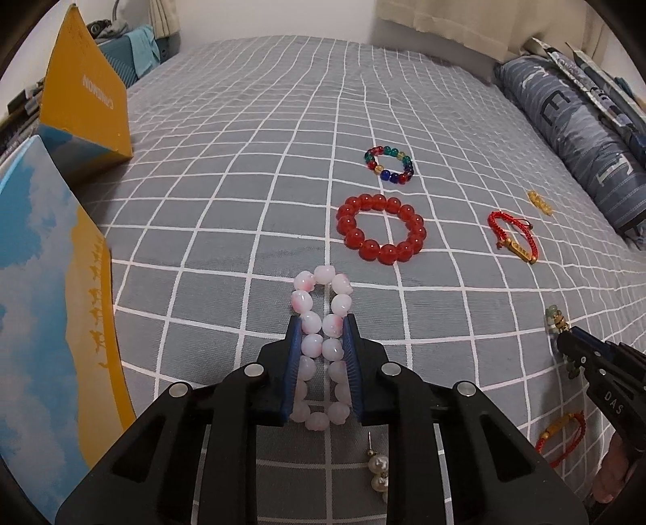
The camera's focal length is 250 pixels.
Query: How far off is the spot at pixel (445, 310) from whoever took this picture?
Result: 152 mm.
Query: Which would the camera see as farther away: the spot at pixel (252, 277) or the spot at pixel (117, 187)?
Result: The spot at pixel (117, 187).
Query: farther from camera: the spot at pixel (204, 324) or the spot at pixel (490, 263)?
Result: The spot at pixel (490, 263).
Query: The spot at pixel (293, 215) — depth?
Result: 190 mm.
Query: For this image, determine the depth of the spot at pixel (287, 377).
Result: 74 mm.
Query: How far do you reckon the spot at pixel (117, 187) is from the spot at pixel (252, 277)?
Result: 217 mm.
